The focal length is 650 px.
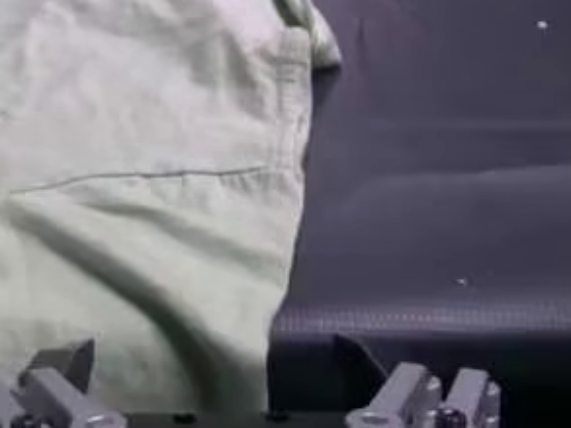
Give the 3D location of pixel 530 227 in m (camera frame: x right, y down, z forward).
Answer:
(0.102, 0.006, 0.291)

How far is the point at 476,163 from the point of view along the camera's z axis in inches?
12.66

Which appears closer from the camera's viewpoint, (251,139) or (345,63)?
(251,139)

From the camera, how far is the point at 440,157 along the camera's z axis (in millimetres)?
325

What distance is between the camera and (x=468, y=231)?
29.0cm

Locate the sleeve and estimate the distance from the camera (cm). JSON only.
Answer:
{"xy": [85, 280], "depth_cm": 25.9}

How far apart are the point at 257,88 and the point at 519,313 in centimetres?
17.2

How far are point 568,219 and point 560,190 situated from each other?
19 millimetres

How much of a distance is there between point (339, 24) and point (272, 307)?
0.228 metres

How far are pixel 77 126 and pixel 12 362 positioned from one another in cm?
14.2

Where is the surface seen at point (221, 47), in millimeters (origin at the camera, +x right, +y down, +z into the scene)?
(-38, -97, 373)

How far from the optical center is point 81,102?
34.6 centimetres

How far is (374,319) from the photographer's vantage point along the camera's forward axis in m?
0.256

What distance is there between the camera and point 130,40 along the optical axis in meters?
0.391

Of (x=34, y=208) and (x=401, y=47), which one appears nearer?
(x=34, y=208)

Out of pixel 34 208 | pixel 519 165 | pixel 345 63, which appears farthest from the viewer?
pixel 345 63

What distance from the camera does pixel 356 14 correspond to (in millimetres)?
424

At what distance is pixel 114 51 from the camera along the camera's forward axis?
382 mm
